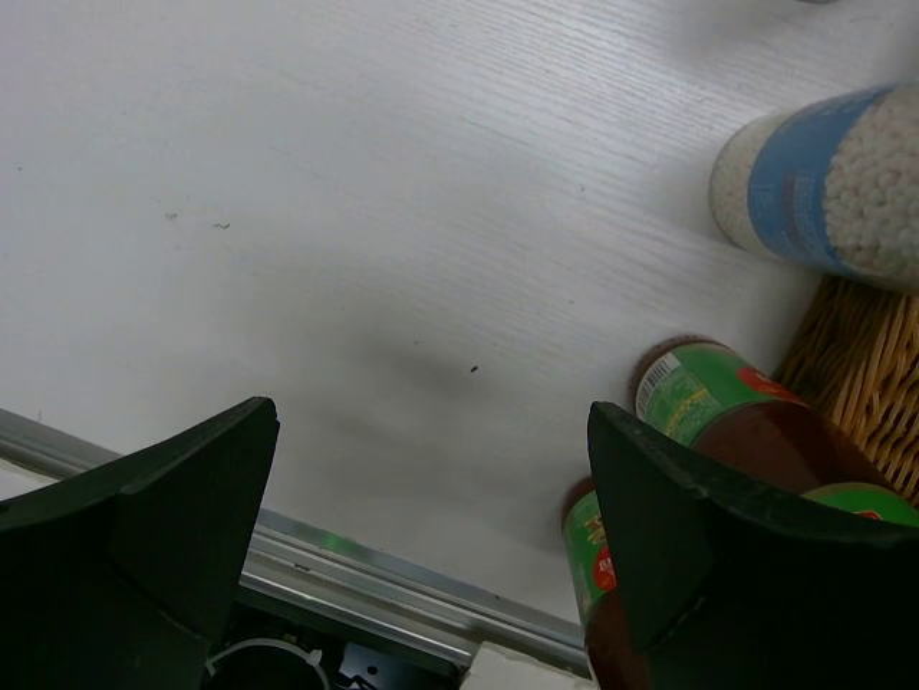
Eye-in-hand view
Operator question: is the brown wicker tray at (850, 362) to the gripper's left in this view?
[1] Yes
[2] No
[2] No
